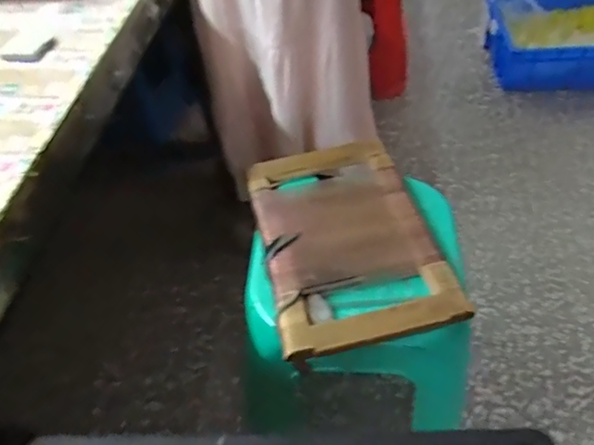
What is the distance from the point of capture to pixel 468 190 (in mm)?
1270

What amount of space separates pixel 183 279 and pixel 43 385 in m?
0.391

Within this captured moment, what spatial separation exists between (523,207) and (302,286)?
2.573 feet

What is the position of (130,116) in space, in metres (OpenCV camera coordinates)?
(-0.387, -0.245, 1.198)

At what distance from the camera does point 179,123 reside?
58.08 inches

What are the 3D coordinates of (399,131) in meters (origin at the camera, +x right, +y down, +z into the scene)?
(0.275, -0.244, 1.384)

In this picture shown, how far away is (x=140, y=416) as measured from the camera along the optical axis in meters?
1.049

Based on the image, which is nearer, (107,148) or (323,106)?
(323,106)

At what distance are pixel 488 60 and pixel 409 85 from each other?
21.7 cm

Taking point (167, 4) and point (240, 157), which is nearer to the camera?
point (167, 4)

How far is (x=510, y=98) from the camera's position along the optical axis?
4.347ft

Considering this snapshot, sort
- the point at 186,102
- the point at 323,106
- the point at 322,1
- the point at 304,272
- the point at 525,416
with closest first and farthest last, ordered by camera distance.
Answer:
the point at 304,272, the point at 322,1, the point at 323,106, the point at 525,416, the point at 186,102

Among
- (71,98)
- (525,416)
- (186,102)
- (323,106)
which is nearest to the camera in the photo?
(71,98)

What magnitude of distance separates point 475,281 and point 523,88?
1.795 feet

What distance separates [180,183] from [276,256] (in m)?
0.655

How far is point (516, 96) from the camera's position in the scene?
1.327 m

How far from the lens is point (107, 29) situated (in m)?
0.660

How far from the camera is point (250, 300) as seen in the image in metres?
0.680

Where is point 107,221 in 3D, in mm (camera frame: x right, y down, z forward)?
(-429, -3, 1168)

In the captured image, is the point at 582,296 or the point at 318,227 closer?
the point at 318,227

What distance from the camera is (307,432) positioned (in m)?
1.002

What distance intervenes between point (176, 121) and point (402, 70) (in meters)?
0.686

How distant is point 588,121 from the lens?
1.278m
